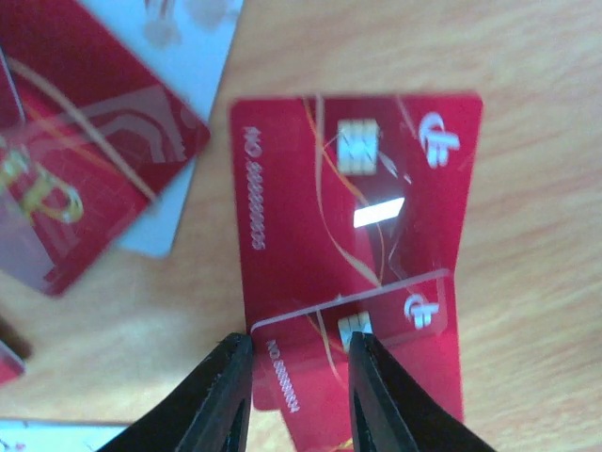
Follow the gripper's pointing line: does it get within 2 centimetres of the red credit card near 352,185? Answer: No.
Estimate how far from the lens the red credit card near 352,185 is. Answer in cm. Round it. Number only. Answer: 8
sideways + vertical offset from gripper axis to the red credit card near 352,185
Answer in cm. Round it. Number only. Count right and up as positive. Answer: (1, 4)
